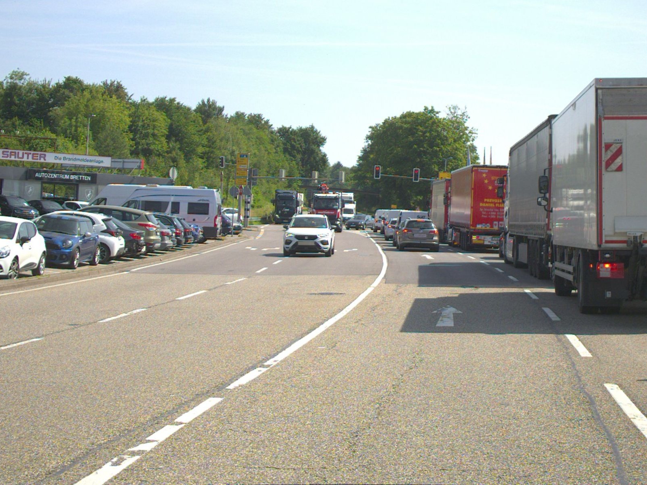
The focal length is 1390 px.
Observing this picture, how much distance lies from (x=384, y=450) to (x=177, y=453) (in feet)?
4.49

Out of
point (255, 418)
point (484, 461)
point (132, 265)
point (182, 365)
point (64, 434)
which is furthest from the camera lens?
point (132, 265)

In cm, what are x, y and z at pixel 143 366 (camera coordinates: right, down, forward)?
(-189, 129, 1458)

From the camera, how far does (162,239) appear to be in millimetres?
47770

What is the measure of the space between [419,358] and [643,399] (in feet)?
12.7

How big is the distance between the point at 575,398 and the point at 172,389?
11.8ft

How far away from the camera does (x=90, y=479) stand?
26.5 ft

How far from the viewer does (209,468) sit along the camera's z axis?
858 centimetres

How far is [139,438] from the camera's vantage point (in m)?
9.59

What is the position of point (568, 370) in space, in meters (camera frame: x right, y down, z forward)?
(2.56, 1.32, 14.43)

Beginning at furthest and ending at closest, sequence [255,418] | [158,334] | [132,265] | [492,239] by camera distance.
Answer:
1. [492,239]
2. [132,265]
3. [158,334]
4. [255,418]

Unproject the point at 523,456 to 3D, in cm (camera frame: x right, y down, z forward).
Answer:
(131, 140, 907)

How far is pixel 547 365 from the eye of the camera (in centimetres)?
1488

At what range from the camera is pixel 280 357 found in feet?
51.3

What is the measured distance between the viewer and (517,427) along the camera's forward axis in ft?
34.2

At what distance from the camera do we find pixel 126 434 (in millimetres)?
9920

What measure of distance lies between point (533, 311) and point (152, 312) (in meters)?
6.44

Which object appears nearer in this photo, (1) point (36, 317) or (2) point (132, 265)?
(1) point (36, 317)

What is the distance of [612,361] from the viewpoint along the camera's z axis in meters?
15.4

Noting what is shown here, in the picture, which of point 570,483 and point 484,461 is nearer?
point 570,483

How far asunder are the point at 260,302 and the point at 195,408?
14238 millimetres

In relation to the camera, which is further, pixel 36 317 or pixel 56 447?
pixel 36 317

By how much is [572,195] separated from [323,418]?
1703 cm
